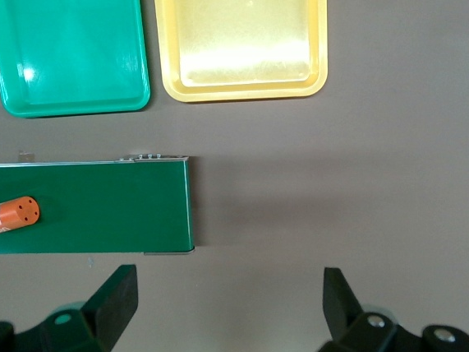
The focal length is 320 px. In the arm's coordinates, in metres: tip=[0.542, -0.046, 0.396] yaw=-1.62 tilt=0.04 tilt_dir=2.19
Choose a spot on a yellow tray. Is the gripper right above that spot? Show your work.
Yellow tray: pixel (240, 26)
Going straight down, the gripper lands at: (253, 161)
Error right in the image ≈ -0.020 m
Error up in the image ≈ 0.222 m
Image right, in the arm's axes = (cos(yaw), sin(yaw)) = (cos(-1.62), sin(-1.62)) = (-0.049, -0.999)
Image up, in the arm's axes = (-sin(yaw), cos(yaw)) = (0.999, -0.049)
Move = error right * image right + error up * image up = -0.020 * (-0.049, -0.999) + 0.222 * (0.999, -0.049) = (0.223, 0.009) m
Target = tip + move = (0.542, -0.046) + (0.223, 0.009) = (0.765, -0.037) m
Distance to move = sqrt(0.223^2 + 0.009^2) = 0.223 m
Lined up (within 0.02 m)? 0.223 >= 0.02, so no
